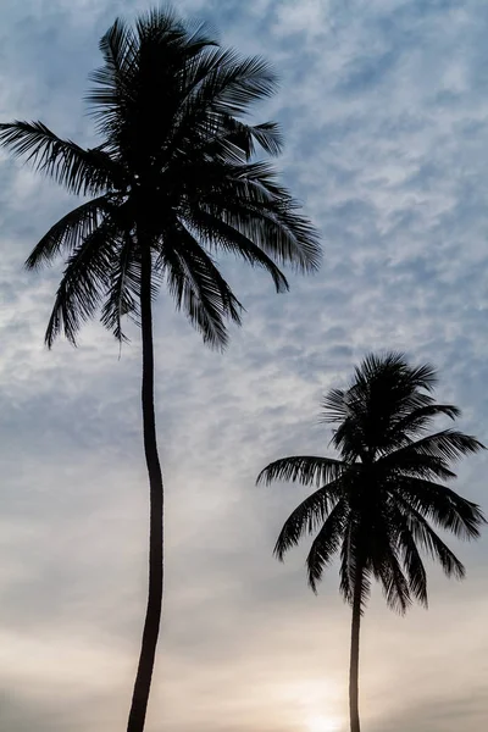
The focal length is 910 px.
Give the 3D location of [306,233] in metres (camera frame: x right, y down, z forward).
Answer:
(1.40, -2.95, 20.30)

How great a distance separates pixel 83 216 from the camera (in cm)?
1888

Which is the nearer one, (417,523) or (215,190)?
(215,190)

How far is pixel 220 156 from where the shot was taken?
784 inches

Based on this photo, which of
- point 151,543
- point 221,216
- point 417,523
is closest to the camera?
point 151,543

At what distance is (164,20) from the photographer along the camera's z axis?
1939 centimetres

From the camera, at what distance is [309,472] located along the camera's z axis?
2927 centimetres

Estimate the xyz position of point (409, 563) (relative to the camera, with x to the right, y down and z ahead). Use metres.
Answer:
(5.22, 6.23, 28.81)

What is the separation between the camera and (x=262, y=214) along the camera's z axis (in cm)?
2022

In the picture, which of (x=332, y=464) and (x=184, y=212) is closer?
(x=184, y=212)

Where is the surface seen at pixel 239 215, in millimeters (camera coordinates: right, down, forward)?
(-94, -3325, 20125)

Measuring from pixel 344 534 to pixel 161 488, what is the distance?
1322cm

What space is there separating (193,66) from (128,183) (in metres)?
2.86

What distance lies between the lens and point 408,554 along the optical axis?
1136 inches

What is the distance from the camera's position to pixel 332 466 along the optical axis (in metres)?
29.5

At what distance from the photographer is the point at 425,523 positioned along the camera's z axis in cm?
2877

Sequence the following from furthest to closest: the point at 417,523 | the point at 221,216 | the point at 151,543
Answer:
the point at 417,523, the point at 221,216, the point at 151,543

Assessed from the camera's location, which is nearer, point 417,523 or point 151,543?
point 151,543

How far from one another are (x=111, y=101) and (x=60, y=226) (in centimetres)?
301

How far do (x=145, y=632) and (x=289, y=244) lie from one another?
896cm

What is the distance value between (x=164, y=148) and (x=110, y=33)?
2936 millimetres

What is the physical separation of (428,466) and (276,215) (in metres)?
11.6

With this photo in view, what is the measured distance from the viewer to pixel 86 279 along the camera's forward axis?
61.7ft
